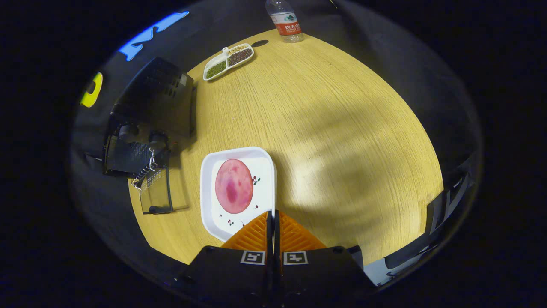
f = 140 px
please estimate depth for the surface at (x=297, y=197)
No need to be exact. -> 169 millimeters.
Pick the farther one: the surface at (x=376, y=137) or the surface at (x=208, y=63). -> The surface at (x=208, y=63).
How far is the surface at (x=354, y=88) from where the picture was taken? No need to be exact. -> 175 millimeters.
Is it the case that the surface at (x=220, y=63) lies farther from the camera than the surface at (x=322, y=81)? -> Yep.
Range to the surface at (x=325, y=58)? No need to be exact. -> 208 millimeters.
